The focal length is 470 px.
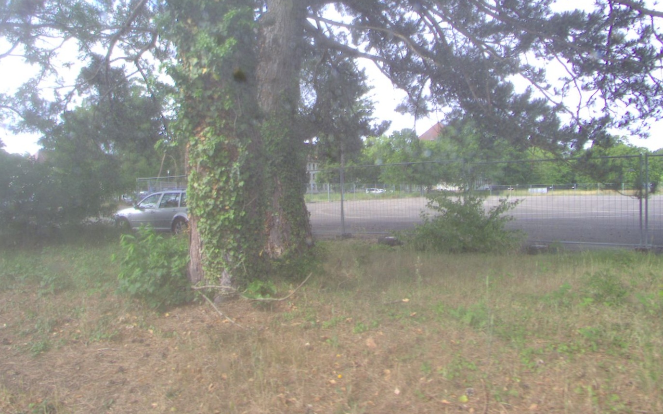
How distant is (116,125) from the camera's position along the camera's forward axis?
463 inches

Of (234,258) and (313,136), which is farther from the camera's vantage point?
(313,136)

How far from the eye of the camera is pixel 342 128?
13.6m

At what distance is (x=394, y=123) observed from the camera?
15.6 m

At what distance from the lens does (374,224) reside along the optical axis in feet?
63.2

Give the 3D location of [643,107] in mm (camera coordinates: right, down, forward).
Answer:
(4906, -1524, 7876)

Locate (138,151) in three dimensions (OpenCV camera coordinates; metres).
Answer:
(-5.15, -1.42, 12.24)

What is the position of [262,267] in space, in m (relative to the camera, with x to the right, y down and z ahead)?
(-0.72, 0.60, 4.85)

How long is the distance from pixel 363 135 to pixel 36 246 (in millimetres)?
9655

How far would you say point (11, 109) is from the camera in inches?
488

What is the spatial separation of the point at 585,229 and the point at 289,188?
1292 centimetres

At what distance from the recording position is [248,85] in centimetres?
505

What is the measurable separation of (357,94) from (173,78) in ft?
38.7

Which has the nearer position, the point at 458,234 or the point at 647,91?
the point at 647,91

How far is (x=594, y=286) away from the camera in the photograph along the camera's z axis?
565 cm

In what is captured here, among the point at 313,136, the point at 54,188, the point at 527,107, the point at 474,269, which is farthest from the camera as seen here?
the point at 313,136

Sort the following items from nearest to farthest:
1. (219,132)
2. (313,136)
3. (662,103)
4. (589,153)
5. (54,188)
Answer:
(219,132), (662,103), (589,153), (54,188), (313,136)

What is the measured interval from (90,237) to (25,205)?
168 cm

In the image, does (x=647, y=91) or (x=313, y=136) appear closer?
(x=647, y=91)

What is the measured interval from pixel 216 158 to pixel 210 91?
628 mm

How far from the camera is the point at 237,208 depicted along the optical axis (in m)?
4.59

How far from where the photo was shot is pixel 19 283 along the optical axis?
18.7 ft

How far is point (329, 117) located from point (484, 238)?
231 inches
